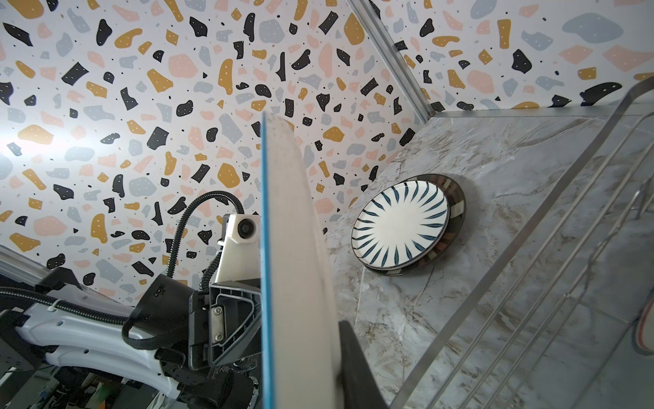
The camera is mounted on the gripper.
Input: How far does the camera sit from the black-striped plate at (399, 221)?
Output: 44.7 cm
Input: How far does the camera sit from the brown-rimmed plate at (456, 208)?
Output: 37.8 cm
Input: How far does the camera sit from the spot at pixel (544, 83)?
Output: 40.2 cm
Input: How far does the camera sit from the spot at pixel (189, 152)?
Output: 60.8 cm
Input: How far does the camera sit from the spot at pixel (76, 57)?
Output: 50.5 cm
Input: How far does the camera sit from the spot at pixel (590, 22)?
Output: 30.6 cm
